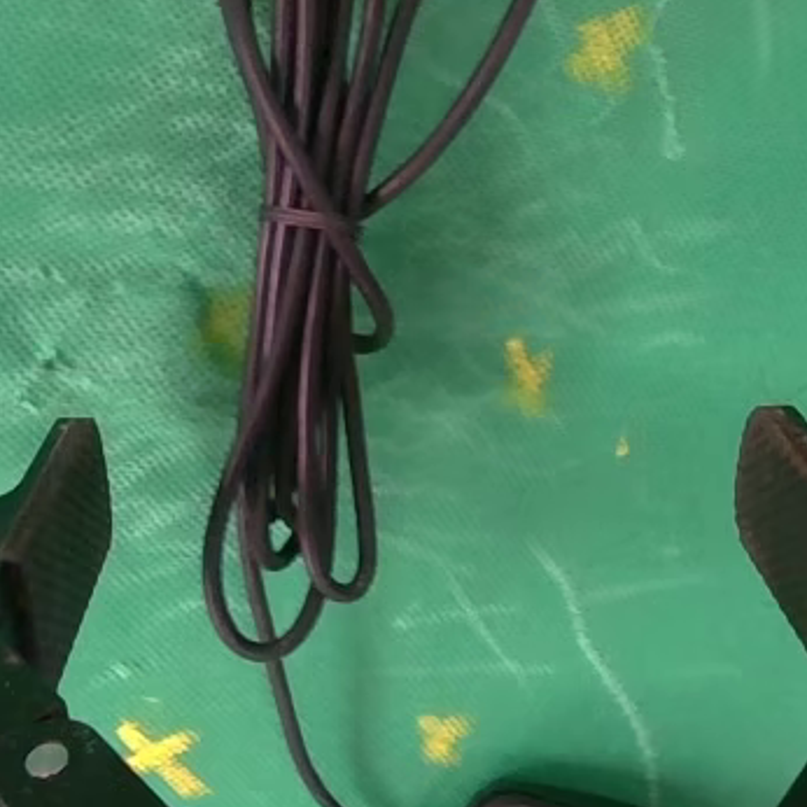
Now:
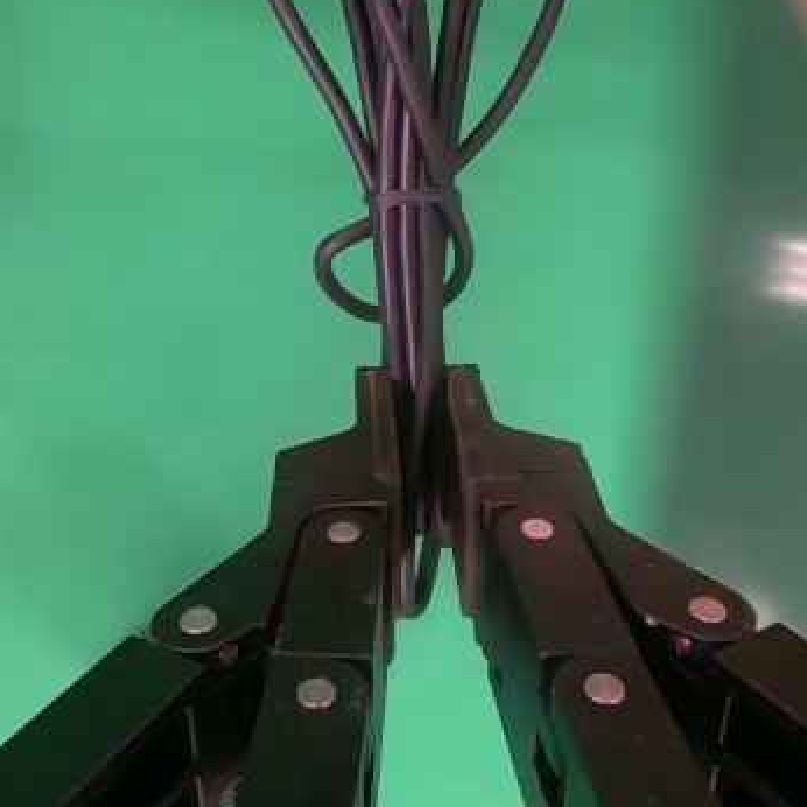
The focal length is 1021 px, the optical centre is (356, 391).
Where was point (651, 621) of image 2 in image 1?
on the gripper
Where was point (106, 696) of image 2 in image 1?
on the gripper
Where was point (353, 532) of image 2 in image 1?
on the gripper
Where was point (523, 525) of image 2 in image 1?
on the gripper
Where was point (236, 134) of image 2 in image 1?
out of view
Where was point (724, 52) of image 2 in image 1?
out of view
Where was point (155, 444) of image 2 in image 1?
out of view
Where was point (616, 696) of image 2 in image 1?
on the gripper
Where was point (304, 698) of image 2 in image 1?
on the gripper
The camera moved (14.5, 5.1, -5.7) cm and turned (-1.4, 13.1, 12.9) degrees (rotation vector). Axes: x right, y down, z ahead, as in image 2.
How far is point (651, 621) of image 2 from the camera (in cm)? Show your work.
In image 1: it moves with the camera, so can't triangulate
Depth ≈ 10.1 cm
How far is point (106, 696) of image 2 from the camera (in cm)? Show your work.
In image 1: it moves with the camera, so can't triangulate
Depth ≈ 9.0 cm
